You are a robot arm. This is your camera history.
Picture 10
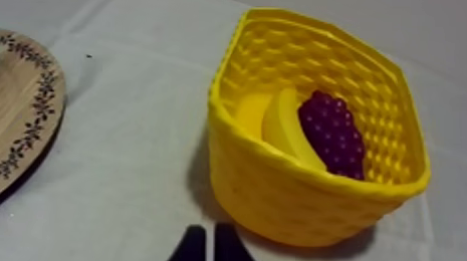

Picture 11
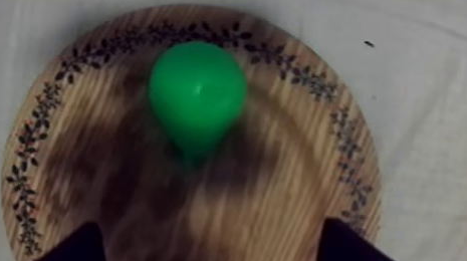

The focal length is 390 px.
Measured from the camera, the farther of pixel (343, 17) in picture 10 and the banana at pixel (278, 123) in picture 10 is pixel (343, 17) in picture 10.
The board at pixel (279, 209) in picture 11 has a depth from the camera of 29.6 cm.
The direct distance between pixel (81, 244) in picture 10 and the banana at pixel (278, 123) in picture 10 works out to 21.2 cm.
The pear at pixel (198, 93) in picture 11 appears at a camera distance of 23.3 cm.
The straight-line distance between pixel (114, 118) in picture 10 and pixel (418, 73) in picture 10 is 50.3 cm.
